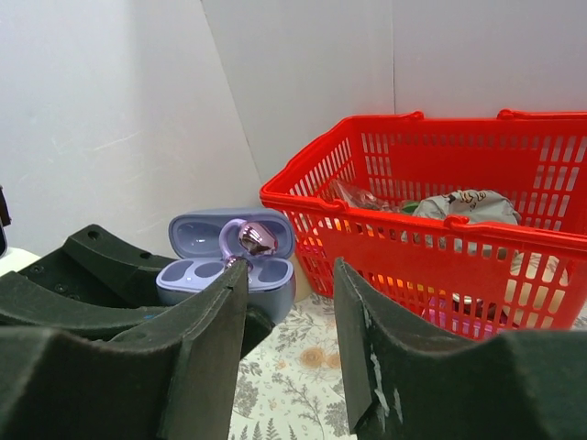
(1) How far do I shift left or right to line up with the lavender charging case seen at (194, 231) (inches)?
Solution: Something like 1.9 inches to the left.
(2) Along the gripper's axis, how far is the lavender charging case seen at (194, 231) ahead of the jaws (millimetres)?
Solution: 29 millimetres from the fingertips.
